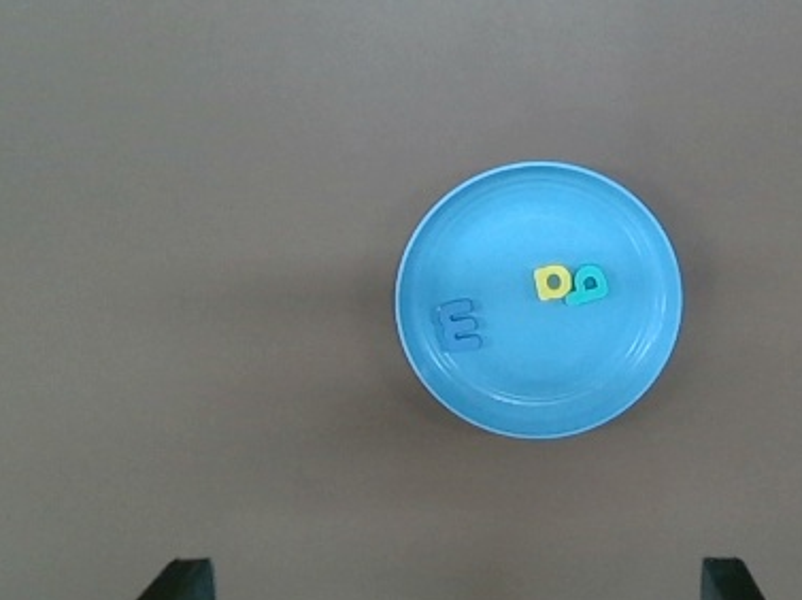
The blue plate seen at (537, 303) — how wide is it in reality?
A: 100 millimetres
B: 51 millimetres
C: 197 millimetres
C: 197 millimetres

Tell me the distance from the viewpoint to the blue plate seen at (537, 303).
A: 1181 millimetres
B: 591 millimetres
B: 591 millimetres

